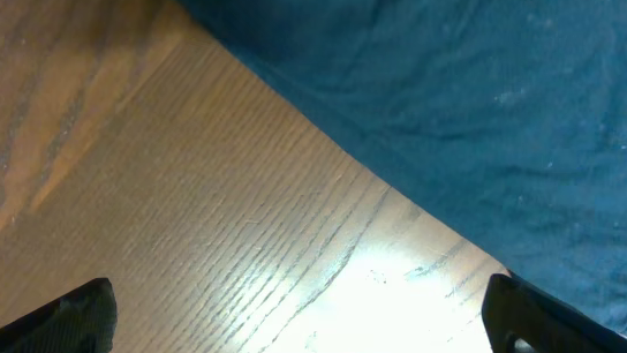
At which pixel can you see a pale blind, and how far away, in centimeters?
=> I'd need a view that shows the pale blind, and this one doesn't.
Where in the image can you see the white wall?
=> I can't find the white wall in this picture.
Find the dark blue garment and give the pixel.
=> x=484, y=102
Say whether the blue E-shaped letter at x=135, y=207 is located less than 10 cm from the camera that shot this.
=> I can't see the blue E-shaped letter here.
